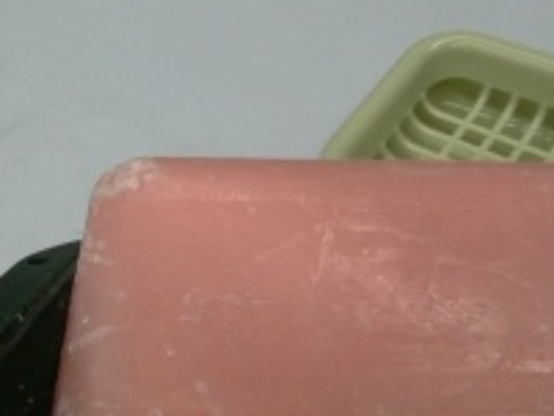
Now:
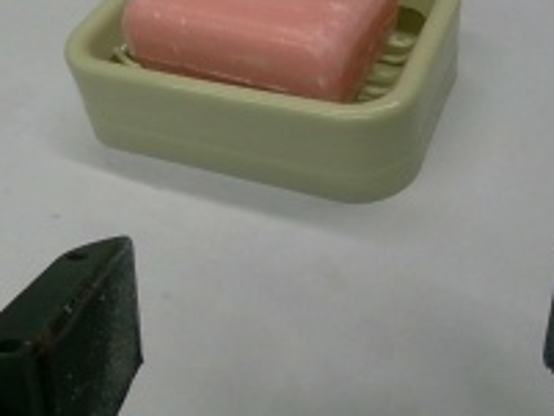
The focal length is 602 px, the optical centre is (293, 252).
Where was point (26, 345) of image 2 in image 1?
on the gripper
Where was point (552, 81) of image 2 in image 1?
out of view
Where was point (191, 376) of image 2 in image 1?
out of view
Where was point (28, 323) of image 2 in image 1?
on the gripper
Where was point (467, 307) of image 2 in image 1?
out of view
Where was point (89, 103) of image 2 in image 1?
hidden
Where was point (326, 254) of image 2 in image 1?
out of view
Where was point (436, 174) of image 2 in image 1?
out of view
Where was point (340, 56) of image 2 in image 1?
out of view
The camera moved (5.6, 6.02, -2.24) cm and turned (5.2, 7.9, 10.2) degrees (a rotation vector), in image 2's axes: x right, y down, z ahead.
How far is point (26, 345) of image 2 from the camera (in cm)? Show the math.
In image 1: it moves with the camera, so can't triangulate
Depth by eye: about 6.8 cm
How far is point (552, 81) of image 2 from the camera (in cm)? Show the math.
In image 1: out of view, so can't triangulate
Depth by eye: about 21.4 cm
